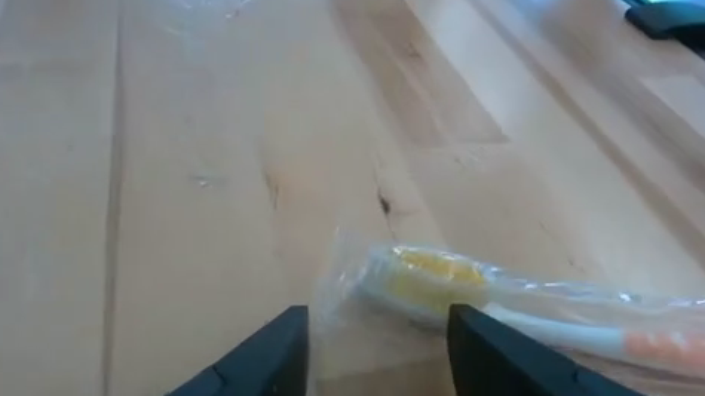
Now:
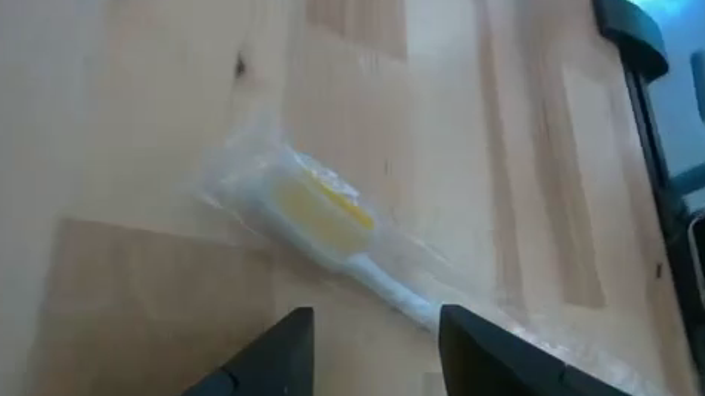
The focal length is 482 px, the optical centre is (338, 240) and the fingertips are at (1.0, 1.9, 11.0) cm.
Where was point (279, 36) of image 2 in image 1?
[400, 168]
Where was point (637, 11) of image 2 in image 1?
[671, 4]
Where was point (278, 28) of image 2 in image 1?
[396, 164]
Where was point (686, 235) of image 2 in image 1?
out of view
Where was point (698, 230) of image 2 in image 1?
out of view
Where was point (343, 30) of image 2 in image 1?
[443, 140]
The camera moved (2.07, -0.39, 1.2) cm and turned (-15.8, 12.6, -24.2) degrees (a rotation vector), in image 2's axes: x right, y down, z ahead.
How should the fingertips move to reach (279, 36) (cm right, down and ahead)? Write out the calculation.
In image 1: (400, 168)
Lens distortion: small
With the camera's turn undone = (400, 168) rotated by (15.8, -12.6, 24.2) degrees = (352, 40)
Shift in x = 352 − 279 = 73 px
Pixels from centre = 352 − 338 = 14 px
Depth = (focal length × move right − pixels from centre × move ahead) / shift = (482 × 2.07 − 14 × 1.2) / 73 = (997.74 − 16.8) / 73 = 980.94 / 73 = 13.4 cm
Right of the camera = (x − centre x) × depth / focal length = (279 − 338) × 13.4 / 482 = -1.6 cm
Down from the camera = (y − centre y) × depth / focal length = (36 − 240) × 13.4 / 482 = -5.7 cm
Offset = (right, down, depth) − fingertips = (-1.6, -5.7, 13.4) − (1.0, 1.9, 11.0) = (-2.6, -7.6, 2.4) cm
Between the fingers? no
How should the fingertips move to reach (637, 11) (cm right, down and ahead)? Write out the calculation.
In image 1: (671, 4)
Lens distortion: small, but the parallax is too slight for a reliable depth
Estimated depth ≈ 25.7 cm
Right of the camera ≈ 16.2 cm
Down from the camera ≈ -12.4 cm
Offset = (right, down, depth) − fingertips = (16.2, -12.4, 25.7) − (1.0, 1.9, 11.0) = (15.2, -14.3, 14.7) cm
Between the fingers? no
